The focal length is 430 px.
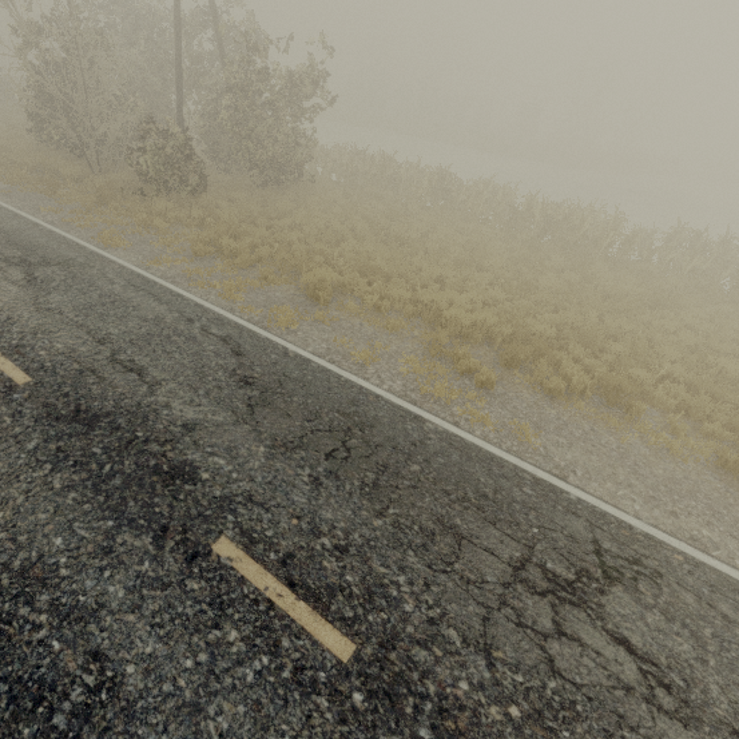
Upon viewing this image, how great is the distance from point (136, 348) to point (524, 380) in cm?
722

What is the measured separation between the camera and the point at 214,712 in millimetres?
3479

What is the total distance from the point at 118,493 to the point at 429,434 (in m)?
4.22

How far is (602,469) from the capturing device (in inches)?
270

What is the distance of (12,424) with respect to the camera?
549cm

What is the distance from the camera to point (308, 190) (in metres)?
18.6

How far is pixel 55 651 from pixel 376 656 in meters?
2.74

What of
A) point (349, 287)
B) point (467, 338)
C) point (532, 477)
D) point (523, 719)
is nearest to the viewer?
point (523, 719)

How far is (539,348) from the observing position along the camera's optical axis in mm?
9126

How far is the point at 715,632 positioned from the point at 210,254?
479 inches

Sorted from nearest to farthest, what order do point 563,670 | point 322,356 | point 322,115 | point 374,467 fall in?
point 563,670, point 374,467, point 322,356, point 322,115

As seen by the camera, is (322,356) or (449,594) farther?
(322,356)

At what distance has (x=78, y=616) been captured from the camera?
3861 mm

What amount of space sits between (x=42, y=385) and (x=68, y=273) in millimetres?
4270

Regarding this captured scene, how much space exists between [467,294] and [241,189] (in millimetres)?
10686

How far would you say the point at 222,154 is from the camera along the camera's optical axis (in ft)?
60.0

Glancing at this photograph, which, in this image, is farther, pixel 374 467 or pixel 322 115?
pixel 322 115

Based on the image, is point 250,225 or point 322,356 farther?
point 250,225

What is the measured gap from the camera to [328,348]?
8.58m

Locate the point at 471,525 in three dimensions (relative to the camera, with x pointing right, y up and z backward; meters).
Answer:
(1.23, -1.89, -5.33)

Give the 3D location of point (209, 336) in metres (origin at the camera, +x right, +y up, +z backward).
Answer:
(-3.03, 0.65, -7.95)
